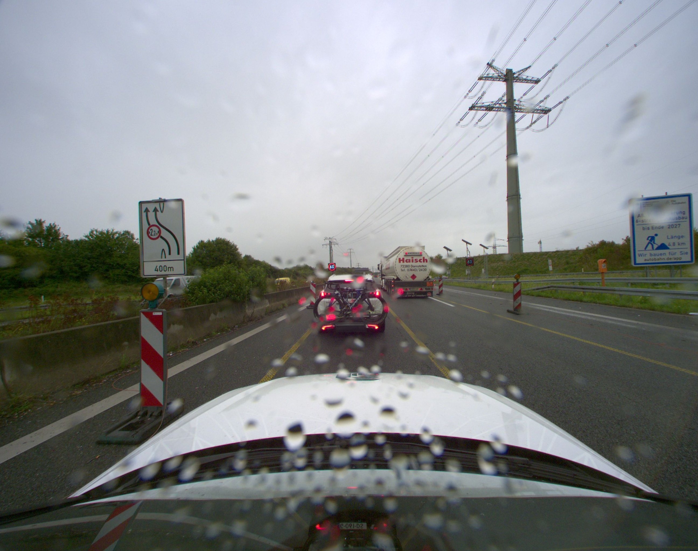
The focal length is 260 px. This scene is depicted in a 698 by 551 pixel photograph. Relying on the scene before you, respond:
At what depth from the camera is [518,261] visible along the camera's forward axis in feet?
194

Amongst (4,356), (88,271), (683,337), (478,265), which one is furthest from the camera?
(478,265)

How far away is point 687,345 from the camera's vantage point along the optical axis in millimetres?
5206

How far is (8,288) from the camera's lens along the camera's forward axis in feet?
122

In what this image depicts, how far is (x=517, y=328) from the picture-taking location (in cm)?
717

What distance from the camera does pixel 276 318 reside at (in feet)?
31.4

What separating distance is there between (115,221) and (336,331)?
6095 mm

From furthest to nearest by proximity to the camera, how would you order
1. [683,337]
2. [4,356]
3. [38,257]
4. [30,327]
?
[38,257]
[683,337]
[30,327]
[4,356]

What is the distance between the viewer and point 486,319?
8648mm

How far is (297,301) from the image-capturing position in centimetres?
1478

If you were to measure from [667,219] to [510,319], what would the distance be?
1636cm

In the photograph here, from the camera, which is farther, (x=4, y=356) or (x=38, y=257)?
(x=38, y=257)

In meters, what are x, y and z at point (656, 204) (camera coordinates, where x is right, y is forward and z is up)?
(18.45, 15.94, 4.17)

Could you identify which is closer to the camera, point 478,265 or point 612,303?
point 612,303

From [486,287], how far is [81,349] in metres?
27.4

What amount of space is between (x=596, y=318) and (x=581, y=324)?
1840 mm

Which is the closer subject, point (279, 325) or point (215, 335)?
point (215, 335)

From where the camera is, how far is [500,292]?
69.0 ft

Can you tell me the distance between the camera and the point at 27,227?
4640cm

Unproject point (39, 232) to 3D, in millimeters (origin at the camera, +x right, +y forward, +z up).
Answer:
(-56316, 46860, 7333)

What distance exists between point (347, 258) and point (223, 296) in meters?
4.20

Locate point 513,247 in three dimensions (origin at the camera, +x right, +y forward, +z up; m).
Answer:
(45.69, 74.96, 7.39)

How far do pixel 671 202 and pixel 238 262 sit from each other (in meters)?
72.6
